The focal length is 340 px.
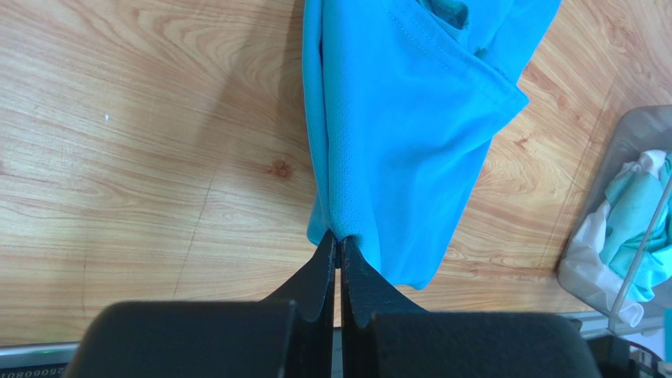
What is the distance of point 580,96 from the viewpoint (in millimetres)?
386

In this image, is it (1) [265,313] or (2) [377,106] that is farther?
(2) [377,106]

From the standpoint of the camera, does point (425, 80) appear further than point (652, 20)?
No

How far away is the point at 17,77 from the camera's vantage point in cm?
14.0

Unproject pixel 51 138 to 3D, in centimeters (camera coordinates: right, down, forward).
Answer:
(-13.0, -2.4, 15.1)

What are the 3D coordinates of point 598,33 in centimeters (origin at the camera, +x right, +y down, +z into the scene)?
(28.2, -17.4, 36.8)

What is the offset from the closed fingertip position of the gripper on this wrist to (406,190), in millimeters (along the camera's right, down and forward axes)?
(49, -20, 99)

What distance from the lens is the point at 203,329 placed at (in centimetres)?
3.1

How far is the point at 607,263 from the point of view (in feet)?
1.587

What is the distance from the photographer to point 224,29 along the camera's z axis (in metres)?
0.176

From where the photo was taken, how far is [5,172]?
0.147 m

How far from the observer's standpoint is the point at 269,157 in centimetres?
20.9

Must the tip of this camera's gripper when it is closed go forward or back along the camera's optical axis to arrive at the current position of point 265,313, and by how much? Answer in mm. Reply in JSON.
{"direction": "back", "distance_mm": 117}

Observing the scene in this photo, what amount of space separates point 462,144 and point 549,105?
0.533ft

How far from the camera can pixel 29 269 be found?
160 mm

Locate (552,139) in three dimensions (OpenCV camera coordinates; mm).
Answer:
(237, -59, 378)

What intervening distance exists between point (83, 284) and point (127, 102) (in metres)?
0.097

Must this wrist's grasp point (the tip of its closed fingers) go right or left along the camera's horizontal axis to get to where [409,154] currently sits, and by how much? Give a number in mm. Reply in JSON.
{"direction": "right", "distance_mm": 51}

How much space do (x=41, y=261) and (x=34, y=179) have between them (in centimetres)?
4.1

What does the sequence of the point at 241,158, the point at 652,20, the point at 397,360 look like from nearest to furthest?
the point at 397,360 < the point at 241,158 < the point at 652,20

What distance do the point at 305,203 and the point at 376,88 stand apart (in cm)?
9.0

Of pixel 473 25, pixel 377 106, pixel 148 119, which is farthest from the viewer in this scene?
pixel 473 25

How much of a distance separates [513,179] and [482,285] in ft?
0.408

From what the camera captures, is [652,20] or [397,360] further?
[652,20]

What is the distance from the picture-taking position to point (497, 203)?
35.6 cm

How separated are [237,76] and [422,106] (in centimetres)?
13.1

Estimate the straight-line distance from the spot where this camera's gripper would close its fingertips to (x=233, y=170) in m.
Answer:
0.086
